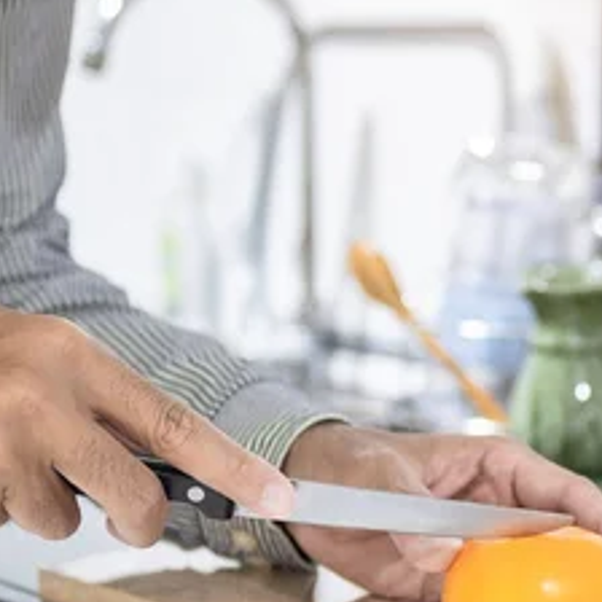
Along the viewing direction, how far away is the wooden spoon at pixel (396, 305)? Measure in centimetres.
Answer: 183
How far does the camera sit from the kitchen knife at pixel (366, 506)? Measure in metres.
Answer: 1.37
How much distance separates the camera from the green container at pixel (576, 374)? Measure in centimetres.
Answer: 174
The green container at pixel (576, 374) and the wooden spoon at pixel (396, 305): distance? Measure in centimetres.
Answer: 14
